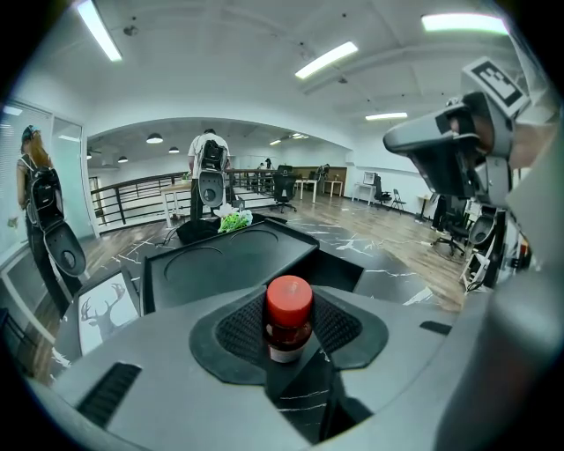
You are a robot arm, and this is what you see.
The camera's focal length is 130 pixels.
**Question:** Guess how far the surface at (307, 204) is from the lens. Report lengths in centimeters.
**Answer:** The depth is 399.5 cm.

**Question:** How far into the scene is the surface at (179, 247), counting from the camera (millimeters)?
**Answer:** Estimated at 173 mm.

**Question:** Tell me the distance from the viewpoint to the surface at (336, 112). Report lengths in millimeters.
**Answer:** Maybe 3593 mm.

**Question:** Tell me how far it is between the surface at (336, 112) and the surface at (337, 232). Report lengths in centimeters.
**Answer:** Roughly 523.4 cm in a straight line.

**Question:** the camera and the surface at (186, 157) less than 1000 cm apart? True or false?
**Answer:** True

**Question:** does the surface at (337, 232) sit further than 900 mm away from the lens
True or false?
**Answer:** False

